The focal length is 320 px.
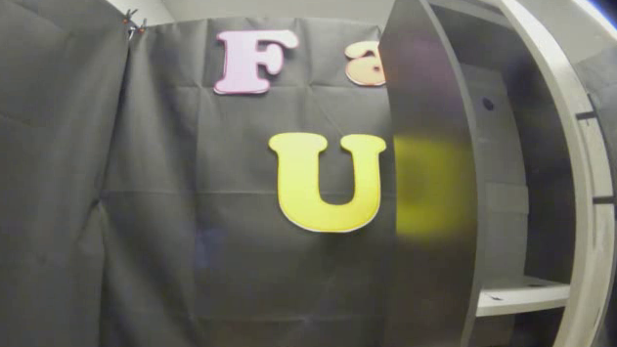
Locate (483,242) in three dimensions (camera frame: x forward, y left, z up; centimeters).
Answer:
(37.0, -24.5, -8.8)

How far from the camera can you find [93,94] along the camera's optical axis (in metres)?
0.792

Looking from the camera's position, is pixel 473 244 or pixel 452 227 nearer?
pixel 473 244

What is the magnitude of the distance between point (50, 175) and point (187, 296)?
564 millimetres

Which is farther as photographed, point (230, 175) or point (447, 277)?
point (230, 175)

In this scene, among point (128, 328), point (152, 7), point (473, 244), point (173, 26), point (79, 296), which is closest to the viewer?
point (473, 244)

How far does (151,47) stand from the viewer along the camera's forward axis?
1016 mm

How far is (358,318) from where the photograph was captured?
82.4 cm

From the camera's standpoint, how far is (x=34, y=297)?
17.83 inches

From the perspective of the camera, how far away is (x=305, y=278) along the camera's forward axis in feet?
2.766

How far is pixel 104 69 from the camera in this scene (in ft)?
2.778

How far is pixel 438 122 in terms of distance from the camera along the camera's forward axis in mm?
503

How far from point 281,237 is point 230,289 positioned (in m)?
0.230

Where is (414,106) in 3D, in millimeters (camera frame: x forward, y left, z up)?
(610, -222, 162)

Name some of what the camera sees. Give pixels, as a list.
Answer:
- inner shelf (520, 295)

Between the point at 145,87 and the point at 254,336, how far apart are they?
99.8cm

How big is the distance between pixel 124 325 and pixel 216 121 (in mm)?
798

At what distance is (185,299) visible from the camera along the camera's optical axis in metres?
0.798
